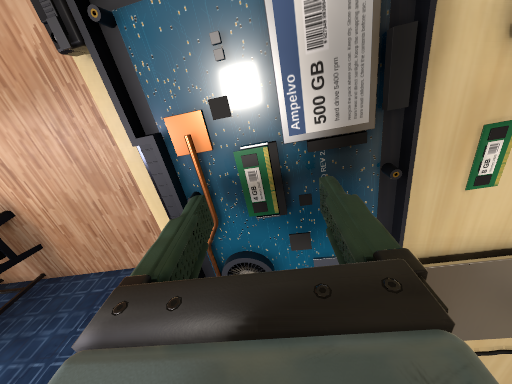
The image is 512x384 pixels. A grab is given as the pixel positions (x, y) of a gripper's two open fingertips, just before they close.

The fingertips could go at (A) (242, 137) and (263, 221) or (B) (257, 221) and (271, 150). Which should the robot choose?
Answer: A

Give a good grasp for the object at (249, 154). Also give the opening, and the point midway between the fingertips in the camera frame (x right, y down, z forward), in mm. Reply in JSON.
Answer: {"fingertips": [[231, 186], [294, 177]], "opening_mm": 61, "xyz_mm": [6, -9, 192]}

